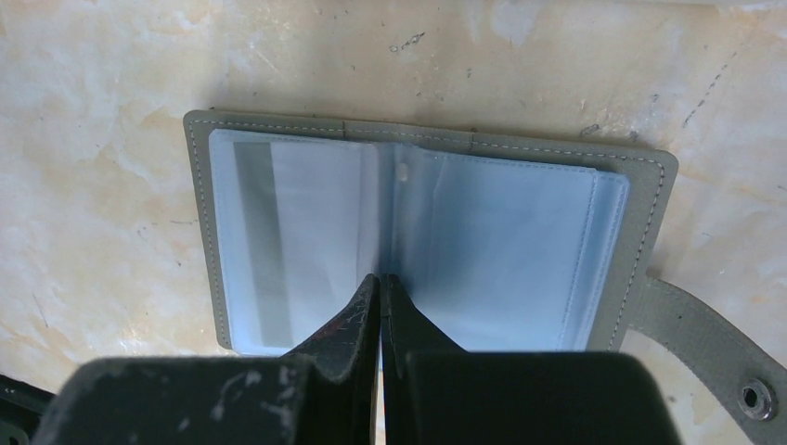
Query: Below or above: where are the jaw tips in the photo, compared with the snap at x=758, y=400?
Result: The jaw tips appear above the snap at x=758, y=400 in the photo.
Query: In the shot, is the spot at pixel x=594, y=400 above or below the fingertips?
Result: The spot at pixel x=594, y=400 appears below the fingertips in the shot.
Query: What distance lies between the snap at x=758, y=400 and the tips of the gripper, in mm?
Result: roughly 110 mm
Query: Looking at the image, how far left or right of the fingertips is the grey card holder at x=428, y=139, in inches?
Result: Approximately 0.6 in right.
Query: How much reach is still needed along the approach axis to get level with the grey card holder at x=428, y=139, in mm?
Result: The grey card holder at x=428, y=139: 25 mm.
